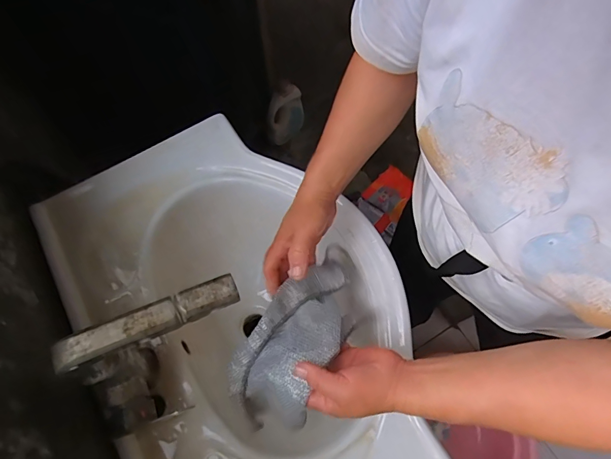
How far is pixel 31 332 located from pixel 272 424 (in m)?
0.299

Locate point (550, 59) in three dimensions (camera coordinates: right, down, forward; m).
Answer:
(0.134, -0.093, 0.210)

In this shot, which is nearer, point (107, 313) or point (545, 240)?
point (545, 240)

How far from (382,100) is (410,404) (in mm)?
313

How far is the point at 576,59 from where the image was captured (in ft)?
0.659

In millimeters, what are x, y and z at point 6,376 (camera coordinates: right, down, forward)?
(-273, 134, 351)

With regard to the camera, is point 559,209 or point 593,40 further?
point 559,209

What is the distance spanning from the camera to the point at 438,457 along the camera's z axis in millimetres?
453

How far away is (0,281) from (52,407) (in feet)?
0.483

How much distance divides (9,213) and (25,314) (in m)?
0.163

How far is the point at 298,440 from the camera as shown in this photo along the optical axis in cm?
47.0

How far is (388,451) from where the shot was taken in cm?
46.4

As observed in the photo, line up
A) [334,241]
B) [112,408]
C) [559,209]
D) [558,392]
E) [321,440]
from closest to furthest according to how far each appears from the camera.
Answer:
[559,209], [558,392], [112,408], [321,440], [334,241]

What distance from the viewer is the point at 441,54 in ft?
0.893

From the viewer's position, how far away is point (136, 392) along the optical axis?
419mm

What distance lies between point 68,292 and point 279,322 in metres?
0.317

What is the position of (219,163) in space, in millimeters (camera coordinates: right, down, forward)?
(-136, -105, 611)

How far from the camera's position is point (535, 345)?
0.358 meters

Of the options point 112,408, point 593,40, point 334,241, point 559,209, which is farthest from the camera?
point 334,241

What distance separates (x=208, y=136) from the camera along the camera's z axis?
24.72 inches

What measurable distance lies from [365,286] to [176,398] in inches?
11.22

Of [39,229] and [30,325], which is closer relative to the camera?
[30,325]

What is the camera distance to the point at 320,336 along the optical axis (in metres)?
0.424
